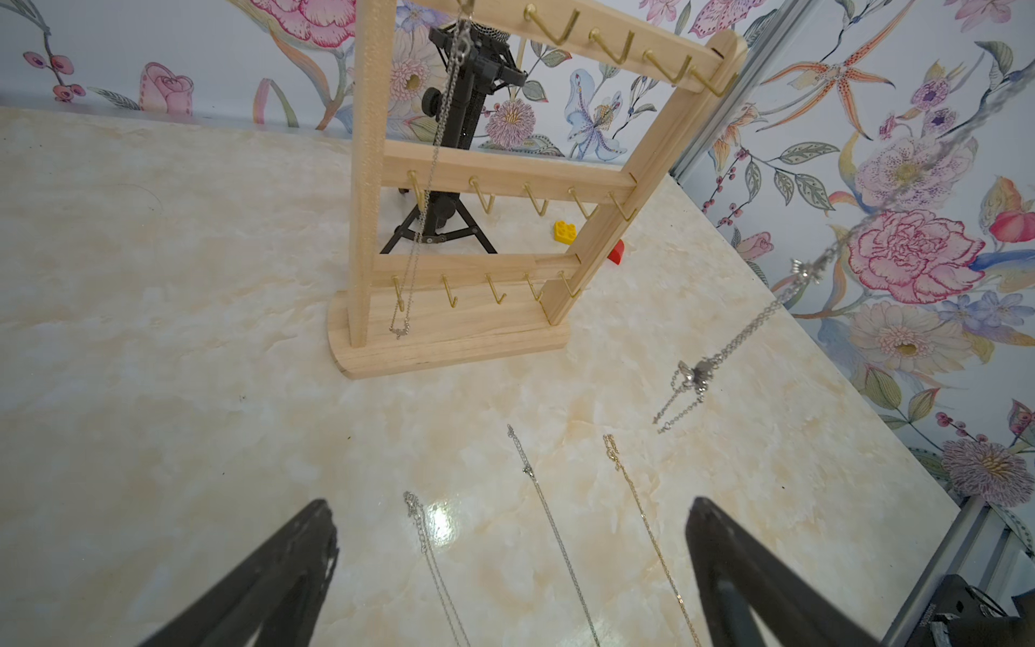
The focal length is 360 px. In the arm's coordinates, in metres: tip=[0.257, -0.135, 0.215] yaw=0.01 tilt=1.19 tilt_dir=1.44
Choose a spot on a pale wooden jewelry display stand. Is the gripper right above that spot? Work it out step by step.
Pale wooden jewelry display stand: pixel (448, 348)
Spot straight below the gripper: (409, 593)
Offset right in the picture ≈ 0.003 m
Offset up in the picture ≈ 0.179 m
Picture right, in the arm's axes = (cos(yaw), sin(yaw)) = (cos(0.01), sin(0.01)) = (1.000, 0.010)
Picture up, in the arm's axes = (-sin(yaw), cos(yaw)) = (-0.010, 1.000)
Move = offset right * picture right + offset up * picture up = 0.003 * (1.000, 0.010) + 0.179 * (-0.010, 1.000) = (0.001, 0.179) m
Goal = tip + move = (0.257, -0.135) + (0.001, 0.179) = (0.258, 0.044) m
Length of the move = sqrt(0.001^2 + 0.179^2) = 0.179 m
Lined up (within 0.02 m)? 0.179 >= 0.02, so no
